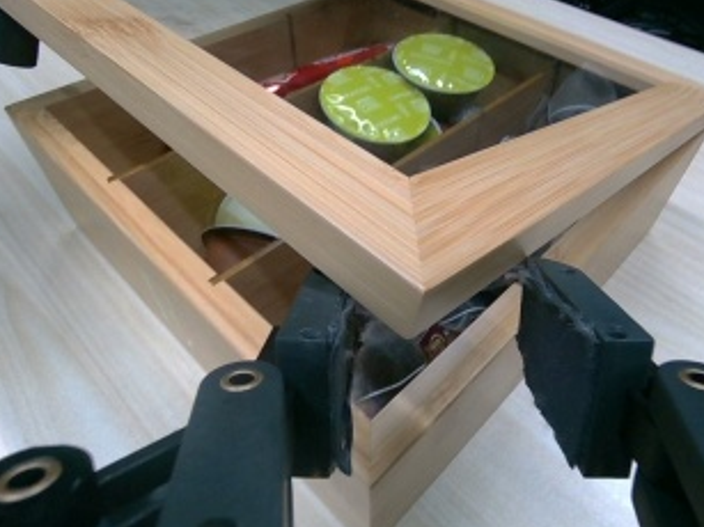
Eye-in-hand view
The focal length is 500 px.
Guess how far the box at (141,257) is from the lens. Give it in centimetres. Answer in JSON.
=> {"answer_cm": 18.3}
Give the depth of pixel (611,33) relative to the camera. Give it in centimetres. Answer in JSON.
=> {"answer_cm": 44.6}
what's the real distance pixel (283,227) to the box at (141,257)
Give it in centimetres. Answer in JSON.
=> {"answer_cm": 10.9}
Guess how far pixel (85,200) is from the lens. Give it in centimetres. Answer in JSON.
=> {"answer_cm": 20.3}
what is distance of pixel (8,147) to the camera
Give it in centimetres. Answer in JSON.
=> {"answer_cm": 33.5}
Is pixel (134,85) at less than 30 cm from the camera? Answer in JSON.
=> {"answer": true}
